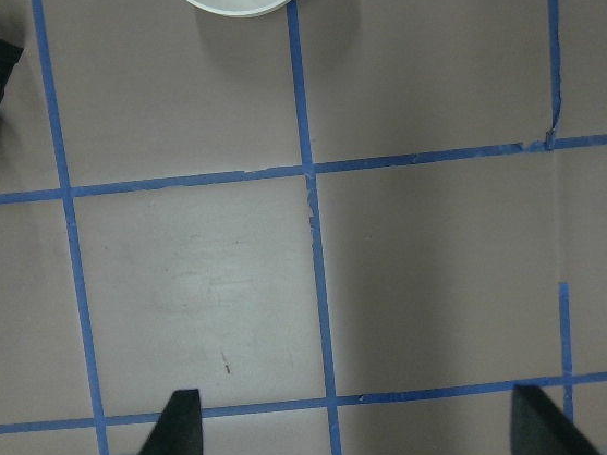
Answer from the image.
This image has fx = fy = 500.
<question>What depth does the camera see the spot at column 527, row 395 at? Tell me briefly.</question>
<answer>Close to 13.6 centimeters.</answer>
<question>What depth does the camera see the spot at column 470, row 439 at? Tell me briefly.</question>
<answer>52.5 centimeters, roughly.</answer>
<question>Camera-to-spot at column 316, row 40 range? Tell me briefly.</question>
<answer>I'd say 47.3 centimeters.</answer>
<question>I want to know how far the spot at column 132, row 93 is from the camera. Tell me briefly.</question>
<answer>Roughly 48.6 centimeters from the viewpoint.</answer>
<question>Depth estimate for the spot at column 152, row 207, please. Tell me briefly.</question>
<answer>About 50.1 centimeters.</answer>
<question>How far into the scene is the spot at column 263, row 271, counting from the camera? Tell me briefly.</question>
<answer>50.7 centimeters, roughly.</answer>
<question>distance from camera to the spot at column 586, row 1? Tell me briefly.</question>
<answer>Somewhere near 45.8 centimeters.</answer>
